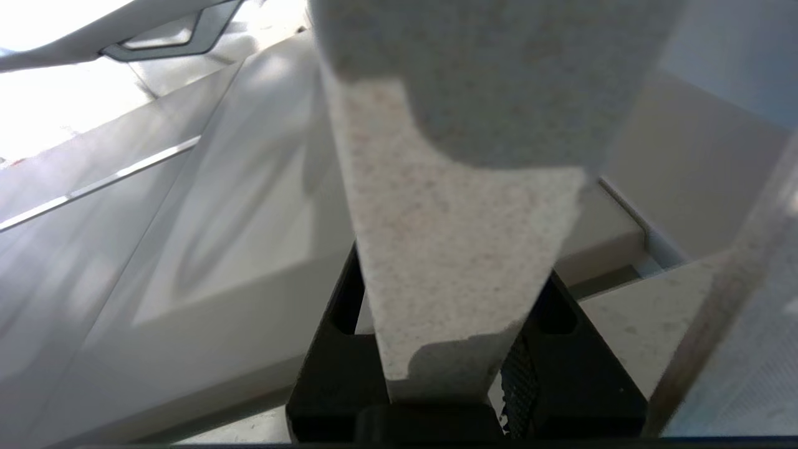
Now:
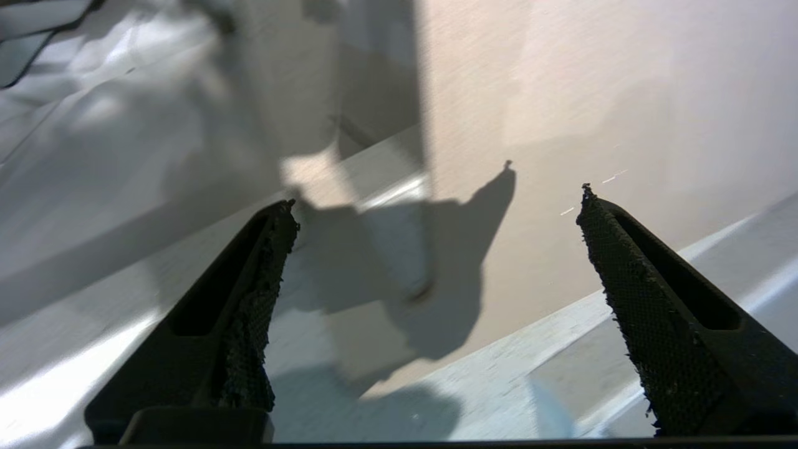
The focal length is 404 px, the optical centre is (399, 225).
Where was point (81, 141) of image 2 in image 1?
[263, 118]
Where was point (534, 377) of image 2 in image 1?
out of view
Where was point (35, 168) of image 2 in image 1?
[226, 146]
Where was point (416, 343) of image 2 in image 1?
out of view
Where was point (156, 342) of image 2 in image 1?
on the gripper
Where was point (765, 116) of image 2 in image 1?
out of view
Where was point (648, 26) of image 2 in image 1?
out of view
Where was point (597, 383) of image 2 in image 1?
out of view
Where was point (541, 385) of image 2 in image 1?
out of view
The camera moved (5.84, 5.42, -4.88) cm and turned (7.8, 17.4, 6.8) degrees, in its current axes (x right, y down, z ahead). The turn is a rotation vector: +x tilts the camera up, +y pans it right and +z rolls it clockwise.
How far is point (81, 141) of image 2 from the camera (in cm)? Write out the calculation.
Match in image 1: (263, 118)
Lens distortion: small
Corrected for the turn = (263, 118) rotated by (-7.8, -17.4, -6.8) degrees = (101, 189)
Shift in y = 189 - 141 = 48 px
Pixels from centre = 189 - 225 = -36 px
Depth = (focal length × move down - pixels from centre × move ahead) / shift = (404 × 5.42 - (-36) × (-4.88)) / 48 = (2189.68 - 175.68) / 48 = 2014 / 48 = 42.0 cm
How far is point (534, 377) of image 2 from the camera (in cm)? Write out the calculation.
Match in image 1: out of view, so can't triangulate
Estimated depth ≈ 24.9 cm
